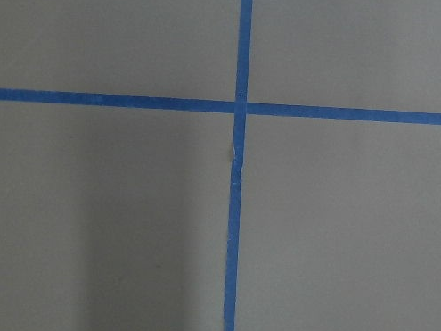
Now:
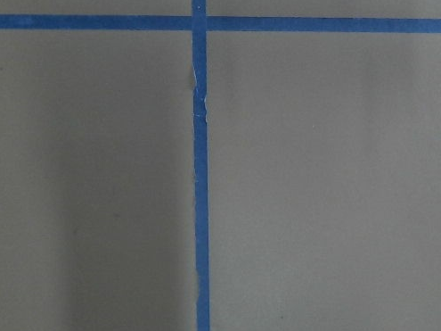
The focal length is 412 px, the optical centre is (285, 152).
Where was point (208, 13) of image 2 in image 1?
[248, 100]
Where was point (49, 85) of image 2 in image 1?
[111, 152]
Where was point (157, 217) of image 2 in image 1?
[192, 269]
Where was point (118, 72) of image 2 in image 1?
[170, 145]
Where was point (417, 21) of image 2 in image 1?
[419, 114]
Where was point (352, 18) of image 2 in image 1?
[366, 109]
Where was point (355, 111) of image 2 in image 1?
[366, 186]
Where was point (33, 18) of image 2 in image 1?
[103, 97]
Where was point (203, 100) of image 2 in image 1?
[239, 171]
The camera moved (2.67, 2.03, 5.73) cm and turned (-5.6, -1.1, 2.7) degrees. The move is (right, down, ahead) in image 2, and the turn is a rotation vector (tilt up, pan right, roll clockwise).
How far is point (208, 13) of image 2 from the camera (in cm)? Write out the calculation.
Match in image 1: (248, 100)
Lens distortion: small
Without the rotation = (248, 100) rotated by (5.6, 1.1, -2.7) degrees = (252, 60)
Shift in y = 60 - 13 = 47 px
Pixels from centre = 60 - 152 = -92 px
Depth = (focal length · move down - pixels from centre · move ahead) / shift = (412 · 2.03 - (-92) · 5.73) / 47 = (836.36 - (-527.16)) / 47 = 1363.52 / 47 = 29.0 cm
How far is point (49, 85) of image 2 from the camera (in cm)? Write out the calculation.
Match in image 1: (111, 152)
Lens distortion: small
Without the rotation = (111, 152) rotated by (5.6, 1.1, -2.7) degrees = (119, 120)
Shift in x = 119 - 49 = 70 px
Pixels from centre = 119 - 285 = -166 px
Depth = (focal length · move right - pixels from centre · move ahead) / shift = (412 · 2.67 - (-166) · 5.73) / 70 = (1100.04 - (-951.18)) / 70 = 2051.22 / 70 = 29.3 cm
